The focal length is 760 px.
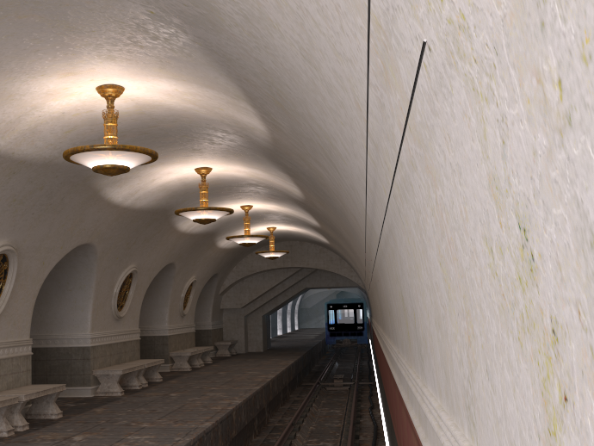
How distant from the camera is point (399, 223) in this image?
10.1 ft

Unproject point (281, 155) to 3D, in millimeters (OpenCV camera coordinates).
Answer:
(-192, -845, 9594)

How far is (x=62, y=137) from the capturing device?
937 centimetres

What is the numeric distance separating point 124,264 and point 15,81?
28.7ft

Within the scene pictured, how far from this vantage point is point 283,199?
15599 mm

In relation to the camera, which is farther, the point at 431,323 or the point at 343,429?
the point at 343,429

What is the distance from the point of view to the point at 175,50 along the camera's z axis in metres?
6.52

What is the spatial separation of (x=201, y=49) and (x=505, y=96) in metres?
5.44

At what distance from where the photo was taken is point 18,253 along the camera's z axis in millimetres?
11019

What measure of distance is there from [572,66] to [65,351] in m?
15.0

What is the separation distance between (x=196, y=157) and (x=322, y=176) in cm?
417

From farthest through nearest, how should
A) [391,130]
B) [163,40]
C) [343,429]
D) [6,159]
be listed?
1. [343,429]
2. [6,159]
3. [163,40]
4. [391,130]

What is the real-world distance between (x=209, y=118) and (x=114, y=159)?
5.54 feet

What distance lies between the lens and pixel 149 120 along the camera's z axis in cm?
959

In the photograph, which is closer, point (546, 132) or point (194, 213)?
point (546, 132)

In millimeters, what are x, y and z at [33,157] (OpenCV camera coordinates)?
(-3322, -820, 9462)

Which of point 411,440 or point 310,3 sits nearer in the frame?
point 310,3

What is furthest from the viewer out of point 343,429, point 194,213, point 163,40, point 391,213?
point 343,429

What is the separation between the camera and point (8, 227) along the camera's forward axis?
10.3 metres

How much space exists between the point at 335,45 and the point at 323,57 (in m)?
0.47

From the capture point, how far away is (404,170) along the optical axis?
2.29 meters

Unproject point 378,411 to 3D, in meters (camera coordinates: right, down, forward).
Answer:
(2.02, 4.71, 19.07)

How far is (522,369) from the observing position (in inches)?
44.6
